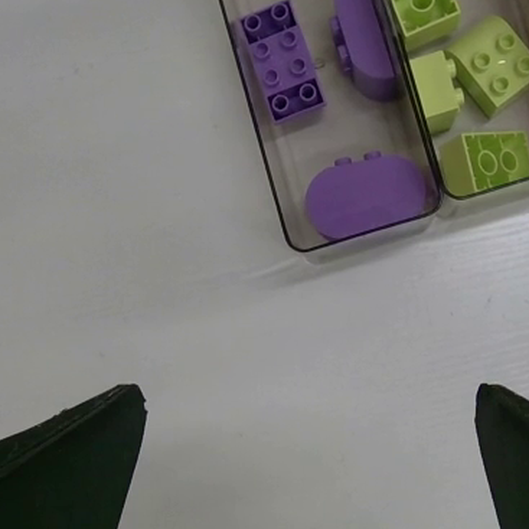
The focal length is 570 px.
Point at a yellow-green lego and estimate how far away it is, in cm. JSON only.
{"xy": [498, 67], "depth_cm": 29.6}
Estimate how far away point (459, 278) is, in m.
0.323
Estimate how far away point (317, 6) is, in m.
0.328
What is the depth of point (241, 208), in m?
0.335
